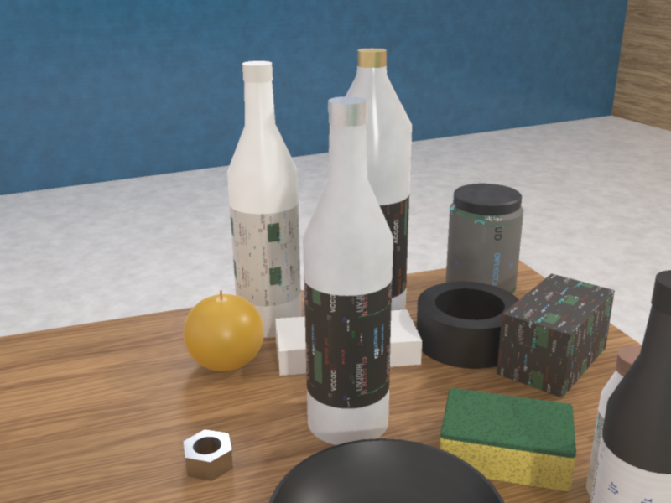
The camera is separated from the bottle seen at [264, 208] by 76.6 centimetres.
From the camera's viewpoint, the closer of the nut seen at [205, 462] and the spot at [36, 352] is the nut seen at [205, 462].
From the spot at [188, 501] to the nut seen at [205, 462] it is 3.3 centimetres.
The distance of the spot at [36, 352] from the bottle seen at [264, 208] is about 30.2 centimetres.
